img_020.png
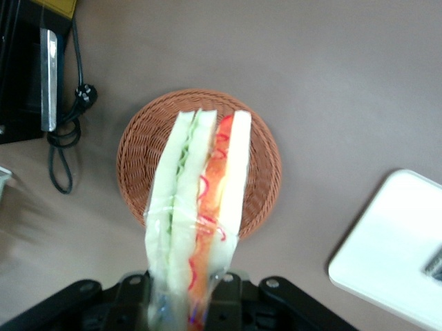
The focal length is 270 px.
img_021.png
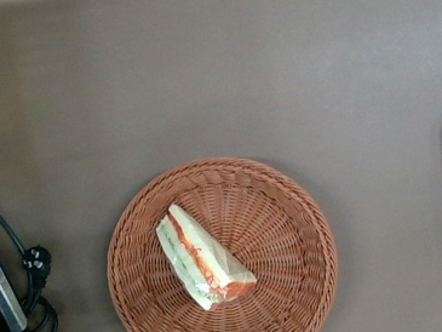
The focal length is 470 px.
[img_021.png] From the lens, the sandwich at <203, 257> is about twenty-one inches away.
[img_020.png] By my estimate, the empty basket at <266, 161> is nineteen inches from the camera.
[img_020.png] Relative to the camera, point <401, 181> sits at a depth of twenty inches.
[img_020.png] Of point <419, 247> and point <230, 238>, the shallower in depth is point <230, 238>.
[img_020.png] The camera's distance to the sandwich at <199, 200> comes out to five inches.
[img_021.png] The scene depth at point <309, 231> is twenty-four inches.
